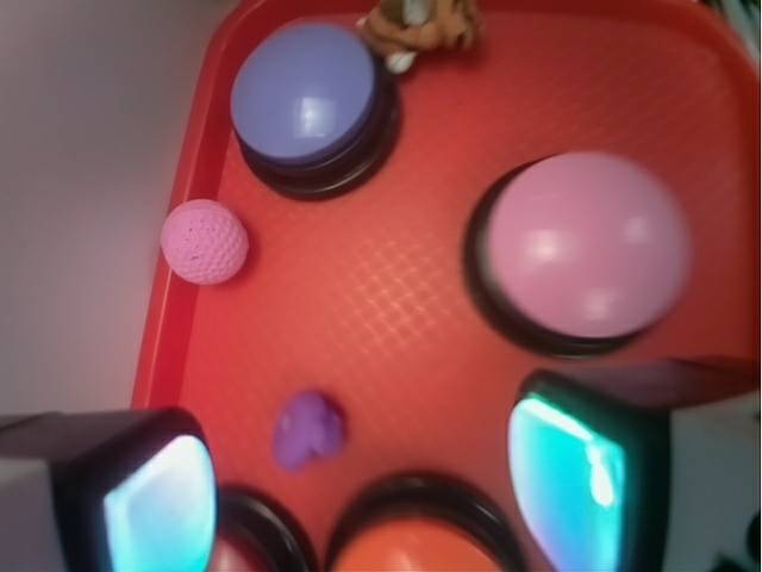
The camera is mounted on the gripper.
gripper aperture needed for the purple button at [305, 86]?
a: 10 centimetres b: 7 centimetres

b: 7 centimetres

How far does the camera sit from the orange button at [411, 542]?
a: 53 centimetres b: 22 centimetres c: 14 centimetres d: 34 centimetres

c: 14 centimetres

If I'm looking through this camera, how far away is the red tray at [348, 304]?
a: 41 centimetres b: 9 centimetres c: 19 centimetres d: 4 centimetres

c: 19 centimetres

